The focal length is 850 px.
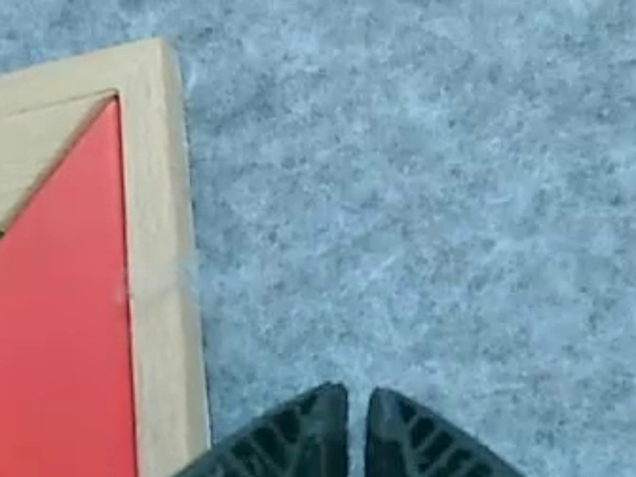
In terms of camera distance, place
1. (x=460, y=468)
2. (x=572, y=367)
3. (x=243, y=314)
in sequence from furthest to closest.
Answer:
(x=243, y=314) → (x=572, y=367) → (x=460, y=468)

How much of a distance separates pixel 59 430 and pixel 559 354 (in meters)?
0.090

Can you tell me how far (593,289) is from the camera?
0.146m

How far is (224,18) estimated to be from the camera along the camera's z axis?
183 mm

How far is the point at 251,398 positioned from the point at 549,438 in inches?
2.13

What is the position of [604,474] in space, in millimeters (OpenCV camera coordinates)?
(47, 39, 137)

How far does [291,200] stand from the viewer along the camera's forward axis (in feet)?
0.547

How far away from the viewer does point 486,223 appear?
0.154 metres

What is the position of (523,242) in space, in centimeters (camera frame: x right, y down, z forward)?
(3.7, 0.1, 15.2)

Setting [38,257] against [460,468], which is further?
[38,257]

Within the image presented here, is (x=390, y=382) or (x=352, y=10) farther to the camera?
(x=352, y=10)

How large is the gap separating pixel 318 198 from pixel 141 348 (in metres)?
0.043

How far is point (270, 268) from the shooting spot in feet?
0.539

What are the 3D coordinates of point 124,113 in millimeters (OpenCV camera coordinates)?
(-38, -25, 173)

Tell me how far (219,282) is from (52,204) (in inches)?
1.40

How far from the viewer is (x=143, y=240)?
0.165 meters

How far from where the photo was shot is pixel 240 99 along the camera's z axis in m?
0.176

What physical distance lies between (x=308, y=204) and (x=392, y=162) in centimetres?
1.8

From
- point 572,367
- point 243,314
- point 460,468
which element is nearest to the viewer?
point 460,468

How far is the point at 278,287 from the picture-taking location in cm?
16.3

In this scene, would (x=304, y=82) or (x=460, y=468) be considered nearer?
(x=460, y=468)

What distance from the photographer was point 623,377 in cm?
14.0
